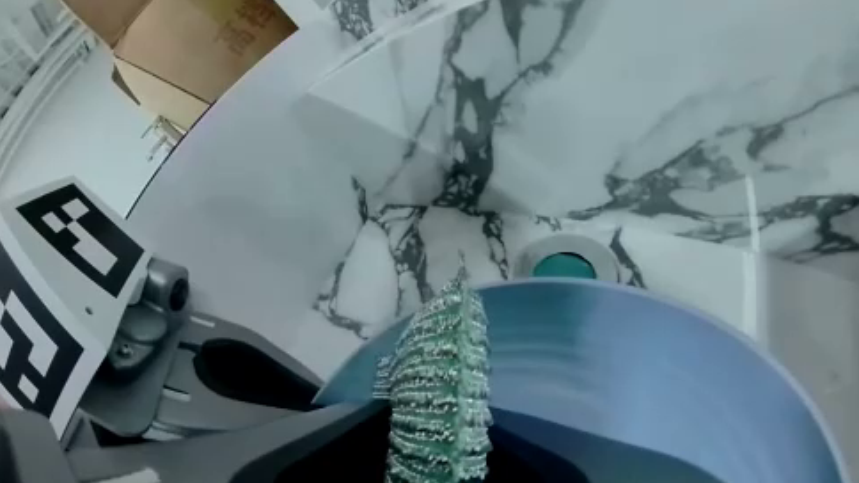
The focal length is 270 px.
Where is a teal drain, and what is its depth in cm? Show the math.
Location: (567, 258)
Opposite edges: (538, 263), (592, 266)
Span in the image = sqrt((592 - 538)^2 + (266 - 263)^2) = 54 px
Real span ≈ 3.1 cm
Distance = focal length * real span / span in the image = 270 * 3.1 / 54 = 15.5 cm
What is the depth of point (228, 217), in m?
0.175
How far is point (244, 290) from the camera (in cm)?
19.6
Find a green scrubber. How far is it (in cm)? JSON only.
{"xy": [425, 430], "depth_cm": 7.5}
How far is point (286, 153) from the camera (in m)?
0.197
